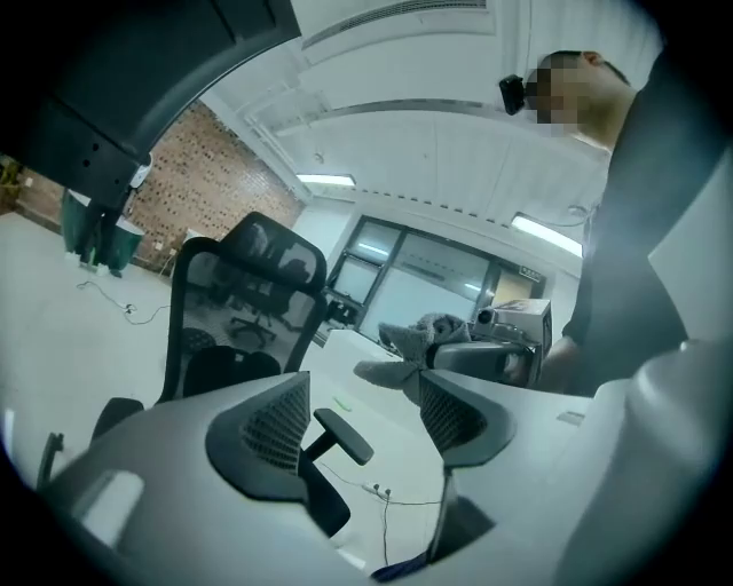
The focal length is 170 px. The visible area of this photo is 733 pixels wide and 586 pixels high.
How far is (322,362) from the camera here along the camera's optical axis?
2.170m

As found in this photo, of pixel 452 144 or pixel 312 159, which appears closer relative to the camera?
pixel 452 144

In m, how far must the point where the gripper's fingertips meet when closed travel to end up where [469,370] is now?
0.078

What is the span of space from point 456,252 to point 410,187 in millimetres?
1365

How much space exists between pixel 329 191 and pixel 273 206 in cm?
126.3

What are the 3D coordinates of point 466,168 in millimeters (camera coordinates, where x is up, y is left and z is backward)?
(1431, -1192, -1630)

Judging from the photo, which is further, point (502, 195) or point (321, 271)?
point (502, 195)

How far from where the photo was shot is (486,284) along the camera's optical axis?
2.520 metres

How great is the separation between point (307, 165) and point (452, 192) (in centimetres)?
276.6

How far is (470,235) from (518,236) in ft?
2.506

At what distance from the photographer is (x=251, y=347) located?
0.485m

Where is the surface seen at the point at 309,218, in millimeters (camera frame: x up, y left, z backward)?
(1623, 1274, -3661)

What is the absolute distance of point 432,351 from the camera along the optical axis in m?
0.132

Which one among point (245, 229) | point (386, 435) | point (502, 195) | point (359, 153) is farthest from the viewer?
point (359, 153)

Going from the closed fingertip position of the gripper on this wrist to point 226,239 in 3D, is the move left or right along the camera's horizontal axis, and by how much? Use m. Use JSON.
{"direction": "left", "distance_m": 0.382}

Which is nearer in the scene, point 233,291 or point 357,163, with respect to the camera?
point 233,291

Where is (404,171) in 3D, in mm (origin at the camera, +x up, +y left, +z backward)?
(1712, -561, -2182)

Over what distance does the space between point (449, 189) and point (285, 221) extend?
129.40 inches

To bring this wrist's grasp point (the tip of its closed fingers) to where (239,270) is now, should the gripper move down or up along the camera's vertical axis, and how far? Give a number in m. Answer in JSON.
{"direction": "up", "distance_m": 0.110}

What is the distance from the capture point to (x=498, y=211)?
6.360 feet

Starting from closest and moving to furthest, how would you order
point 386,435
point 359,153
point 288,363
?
point 288,363 → point 386,435 → point 359,153

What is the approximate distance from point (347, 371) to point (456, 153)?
2.878 m

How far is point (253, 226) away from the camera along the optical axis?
431 millimetres

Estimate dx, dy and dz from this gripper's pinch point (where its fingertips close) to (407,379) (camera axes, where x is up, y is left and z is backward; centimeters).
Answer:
(-2.6, -2.8, -3.0)

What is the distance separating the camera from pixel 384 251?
326.1cm

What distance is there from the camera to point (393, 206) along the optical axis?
114.28 inches

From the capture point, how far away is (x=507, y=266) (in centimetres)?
243.8
